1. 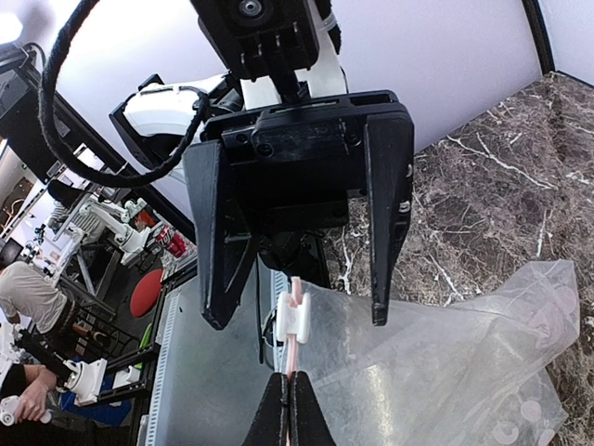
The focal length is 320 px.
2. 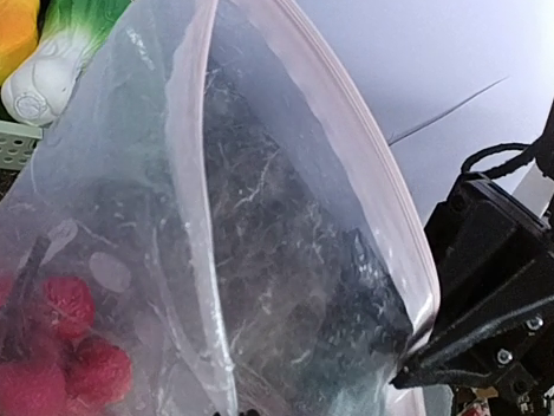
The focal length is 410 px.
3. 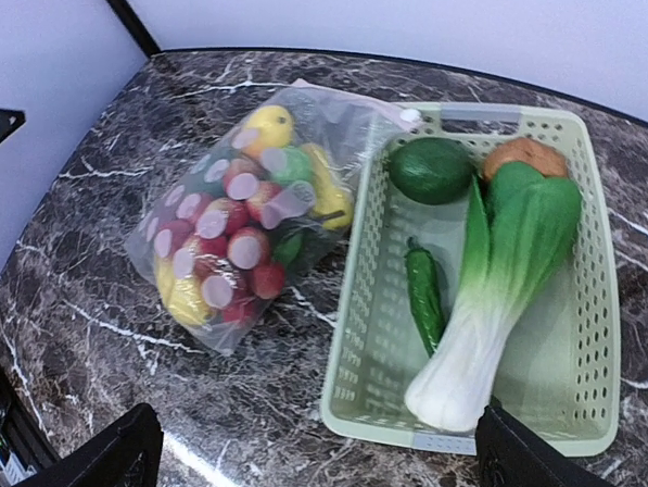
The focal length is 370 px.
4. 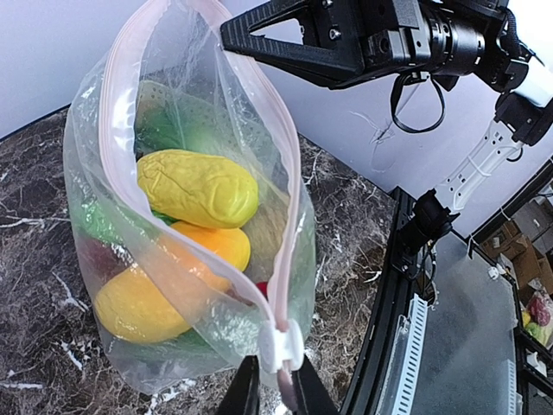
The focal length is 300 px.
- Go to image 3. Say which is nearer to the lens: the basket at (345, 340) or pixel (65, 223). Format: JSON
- {"estimate": "basket at (345, 340)"}
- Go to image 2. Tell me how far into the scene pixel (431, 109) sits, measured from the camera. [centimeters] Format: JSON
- {"estimate_cm": 65.4}
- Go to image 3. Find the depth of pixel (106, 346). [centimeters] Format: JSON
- {"estimate_cm": 40.2}
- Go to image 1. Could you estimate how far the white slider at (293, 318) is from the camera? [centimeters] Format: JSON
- {"estimate_cm": 10.3}
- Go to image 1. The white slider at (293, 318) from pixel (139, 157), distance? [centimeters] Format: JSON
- {"estimate_cm": 44.2}
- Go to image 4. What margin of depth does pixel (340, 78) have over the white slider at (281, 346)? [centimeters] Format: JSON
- {"estimate_cm": 8.4}
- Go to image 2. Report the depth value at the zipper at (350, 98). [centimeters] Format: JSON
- {"estimate_cm": 9.9}
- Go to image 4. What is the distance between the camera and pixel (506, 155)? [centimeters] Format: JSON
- {"estimate_cm": 37.7}
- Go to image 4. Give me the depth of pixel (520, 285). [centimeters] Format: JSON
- {"estimate_cm": 220.2}
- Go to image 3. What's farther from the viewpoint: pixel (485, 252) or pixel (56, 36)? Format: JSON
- {"estimate": "pixel (56, 36)"}
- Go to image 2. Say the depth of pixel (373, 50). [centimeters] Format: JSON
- {"estimate_cm": 64.0}
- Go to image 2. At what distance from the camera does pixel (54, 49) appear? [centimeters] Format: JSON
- {"estimate_cm": 27.8}
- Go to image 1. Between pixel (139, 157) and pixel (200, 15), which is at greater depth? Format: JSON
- {"estimate": "pixel (139, 157)"}
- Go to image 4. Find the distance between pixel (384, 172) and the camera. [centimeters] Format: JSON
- {"estimate_cm": 77.8}
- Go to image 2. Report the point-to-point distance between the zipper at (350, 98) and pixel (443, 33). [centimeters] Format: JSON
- {"estimate_cm": 60.9}
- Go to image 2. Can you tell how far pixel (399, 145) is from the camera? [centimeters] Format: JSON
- {"estimate_cm": 70.2}
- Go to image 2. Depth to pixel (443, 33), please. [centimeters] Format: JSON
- {"estimate_cm": 58.7}
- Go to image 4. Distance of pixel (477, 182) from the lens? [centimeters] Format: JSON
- {"estimate_cm": 43.7}
